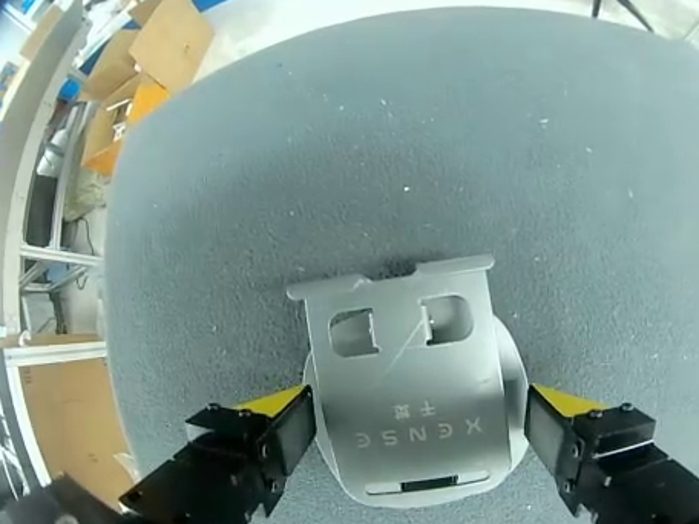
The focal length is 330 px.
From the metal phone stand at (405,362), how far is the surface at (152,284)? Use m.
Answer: 0.137 metres
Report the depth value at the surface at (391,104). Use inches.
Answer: 5.2 inches
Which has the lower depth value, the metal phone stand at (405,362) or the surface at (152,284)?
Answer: the metal phone stand at (405,362)
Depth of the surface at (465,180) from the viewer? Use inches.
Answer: 4.8 inches
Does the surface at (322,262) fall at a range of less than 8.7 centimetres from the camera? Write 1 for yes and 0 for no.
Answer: 0
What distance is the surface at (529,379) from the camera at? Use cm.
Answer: 10.4 centimetres
